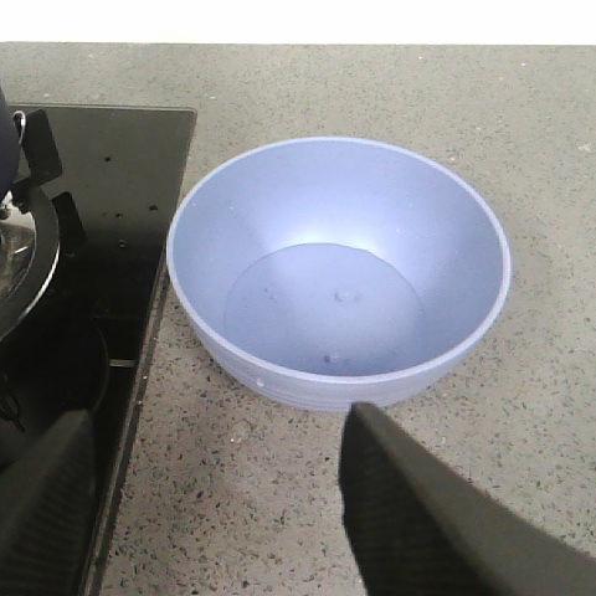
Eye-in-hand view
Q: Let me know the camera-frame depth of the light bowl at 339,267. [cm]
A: Around 34.1 cm.
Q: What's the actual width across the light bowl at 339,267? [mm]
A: Around 140 mm.
